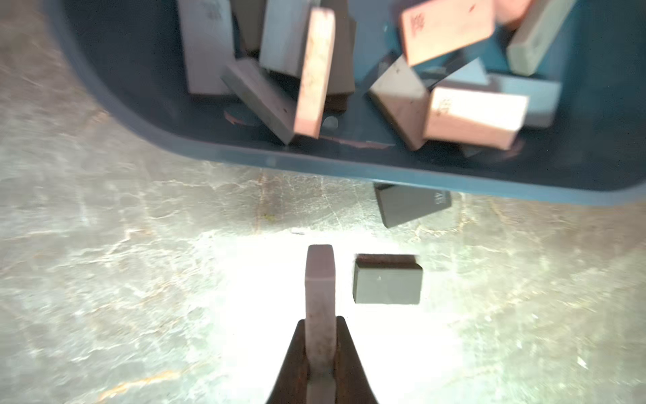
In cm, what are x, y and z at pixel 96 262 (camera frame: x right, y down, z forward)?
(-14.1, 3.6, 14.2)

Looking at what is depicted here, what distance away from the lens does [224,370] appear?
160 mm

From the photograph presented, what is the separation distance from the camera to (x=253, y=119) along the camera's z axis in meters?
0.132

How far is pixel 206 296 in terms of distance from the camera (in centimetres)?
15.1

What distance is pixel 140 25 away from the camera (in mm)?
94

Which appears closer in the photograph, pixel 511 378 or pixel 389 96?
pixel 389 96

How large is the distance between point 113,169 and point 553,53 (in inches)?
10.82

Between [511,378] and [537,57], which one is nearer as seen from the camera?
[537,57]

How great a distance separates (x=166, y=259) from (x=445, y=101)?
188 millimetres

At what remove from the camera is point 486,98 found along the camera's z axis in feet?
0.383

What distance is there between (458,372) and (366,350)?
7.7 cm

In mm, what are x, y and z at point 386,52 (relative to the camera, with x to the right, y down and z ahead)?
(39, -82, 135)

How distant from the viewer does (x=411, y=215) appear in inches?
5.69

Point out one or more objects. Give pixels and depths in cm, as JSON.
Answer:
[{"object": "storage box", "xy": [315, 168], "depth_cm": 7.8}, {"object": "eraser", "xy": [319, 276], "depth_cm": 6.7}]

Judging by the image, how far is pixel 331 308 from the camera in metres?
0.068

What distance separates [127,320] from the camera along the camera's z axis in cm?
14.9

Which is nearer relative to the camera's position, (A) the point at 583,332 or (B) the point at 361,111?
(B) the point at 361,111

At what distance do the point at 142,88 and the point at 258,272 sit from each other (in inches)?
4.34
